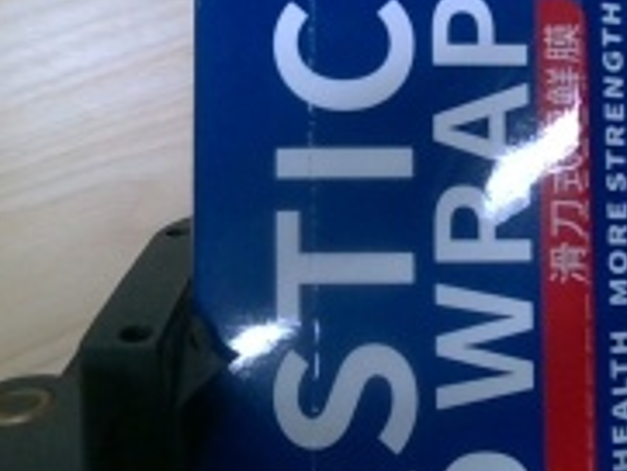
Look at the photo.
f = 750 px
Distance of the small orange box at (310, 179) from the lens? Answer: This photo doesn't show any small orange box.
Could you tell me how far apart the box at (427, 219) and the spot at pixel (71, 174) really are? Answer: roughly 153mm
